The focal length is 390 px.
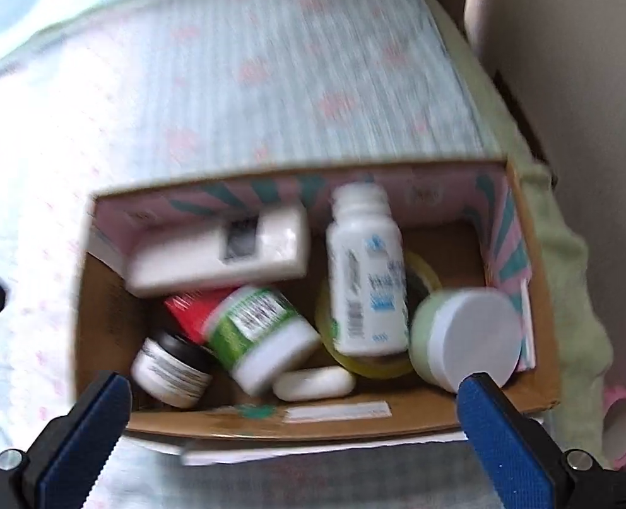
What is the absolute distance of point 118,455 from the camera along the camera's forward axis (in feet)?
0.940

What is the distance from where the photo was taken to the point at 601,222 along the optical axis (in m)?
0.424

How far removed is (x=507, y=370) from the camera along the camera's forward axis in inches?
8.75

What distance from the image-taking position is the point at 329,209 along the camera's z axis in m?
0.291

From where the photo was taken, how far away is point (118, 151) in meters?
0.396

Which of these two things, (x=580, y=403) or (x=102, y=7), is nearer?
(x=580, y=403)

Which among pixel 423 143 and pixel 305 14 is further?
pixel 305 14

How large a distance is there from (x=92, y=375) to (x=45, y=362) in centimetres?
15.3

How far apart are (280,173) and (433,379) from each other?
167mm

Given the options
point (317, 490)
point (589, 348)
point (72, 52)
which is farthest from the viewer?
point (72, 52)

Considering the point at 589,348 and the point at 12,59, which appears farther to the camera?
the point at 12,59

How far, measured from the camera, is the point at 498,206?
0.261 m

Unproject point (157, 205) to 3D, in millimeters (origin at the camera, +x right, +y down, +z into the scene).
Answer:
(-118, -38, 278)

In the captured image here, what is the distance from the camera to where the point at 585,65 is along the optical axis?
0.374 meters

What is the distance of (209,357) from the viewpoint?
273 millimetres

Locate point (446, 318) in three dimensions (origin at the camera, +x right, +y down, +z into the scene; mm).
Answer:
(79, 37, 218)

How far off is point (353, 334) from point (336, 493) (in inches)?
5.48

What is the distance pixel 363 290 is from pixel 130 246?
0.199 meters

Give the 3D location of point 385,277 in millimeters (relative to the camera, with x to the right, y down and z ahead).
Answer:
(45, 14, 234)

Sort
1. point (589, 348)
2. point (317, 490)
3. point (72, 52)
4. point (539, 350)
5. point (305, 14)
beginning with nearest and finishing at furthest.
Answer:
1. point (539, 350)
2. point (317, 490)
3. point (589, 348)
4. point (305, 14)
5. point (72, 52)

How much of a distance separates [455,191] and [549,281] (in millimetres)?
138

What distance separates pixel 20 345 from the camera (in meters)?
0.333

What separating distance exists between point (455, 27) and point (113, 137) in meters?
0.486
